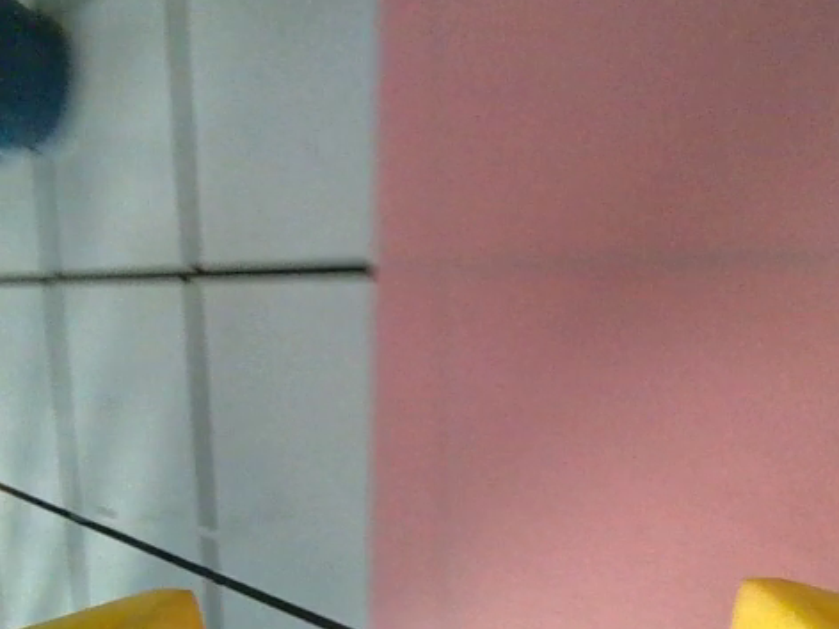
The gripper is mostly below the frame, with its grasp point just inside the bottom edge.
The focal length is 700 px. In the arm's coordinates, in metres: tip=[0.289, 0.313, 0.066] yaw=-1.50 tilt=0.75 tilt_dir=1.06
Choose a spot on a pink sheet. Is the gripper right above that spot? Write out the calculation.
Pink sheet: at (699, 320)
Spot straight below the gripper: (642, 516)
Error right in the picture ~ 0.012 m
Error up in the picture ~ 0.038 m
Picture right, in the arm's axes = (cos(yaw), sin(yaw)) = (cos(-1.50), sin(-1.50)) = (0.071, -0.997)
Picture up, in the arm's axes = (-sin(yaw), cos(yaw)) = (0.997, 0.071)
Move = error right * picture right + error up * picture up = 0.012 * (0.071, -0.997) + 0.038 * (0.997, 0.071) = (0.039, -0.009) m
New position = tip + move = (0.289, 0.313) + (0.039, -0.009) = (0.328, 0.304) m
Distance to move = sqrt(0.039**2 + (-0.009)**2) = 0.040 m
Lined up (within 0.02 m)? 0.040 >= 0.02, so no
